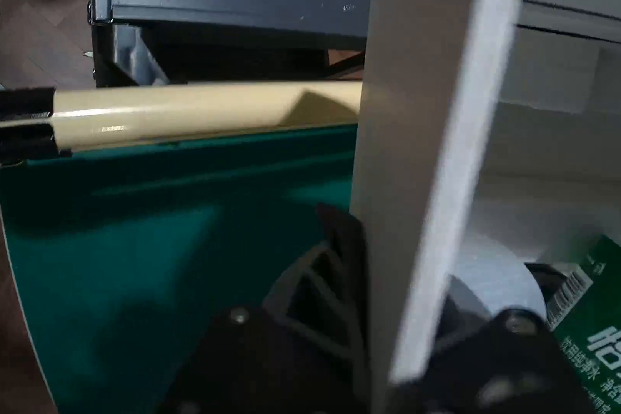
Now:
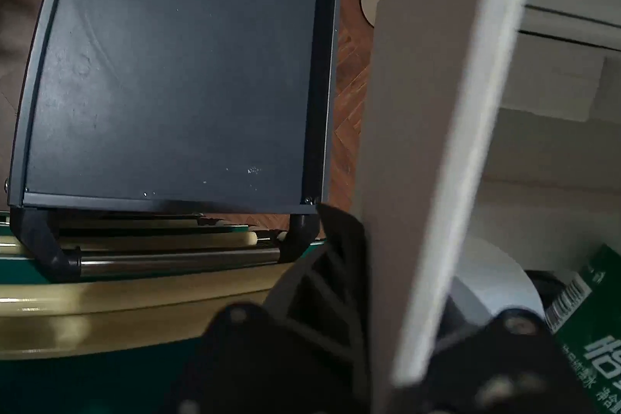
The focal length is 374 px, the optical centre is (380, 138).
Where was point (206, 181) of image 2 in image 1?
[303, 15]
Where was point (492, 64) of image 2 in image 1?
moved
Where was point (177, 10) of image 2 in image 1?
out of view
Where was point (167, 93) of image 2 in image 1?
out of view
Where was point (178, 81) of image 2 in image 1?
out of view
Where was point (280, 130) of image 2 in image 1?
out of view
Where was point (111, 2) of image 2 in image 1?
out of view
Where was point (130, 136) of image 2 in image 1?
out of view
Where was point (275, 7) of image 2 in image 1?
out of view
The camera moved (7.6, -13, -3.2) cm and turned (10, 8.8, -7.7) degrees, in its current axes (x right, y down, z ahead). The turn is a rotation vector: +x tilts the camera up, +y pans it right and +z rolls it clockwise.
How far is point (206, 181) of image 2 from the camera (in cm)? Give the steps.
Same point in image 1: (303, 15)
Lens distortion: small
Without the rotation = (303, 15) rotated by (-10, -8.8, 7.7) degrees = (259, 68)
Parallax in y = 68 − 181 = -113 px
Pixels from centre = 68 − 138 = -70 px
Depth = (focal length × move down − pixels from centre × move ahead) / parallax = (374 × (-13) − (-70) × (-3.2)) / (-113) = (-4862 − 224) / (-113) = -5086 / (-113) = 45.0 cm
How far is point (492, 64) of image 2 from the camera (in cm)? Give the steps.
Same point in image 1: it moved, so can't triangulate
Depth by eye ≈ 4.9 cm
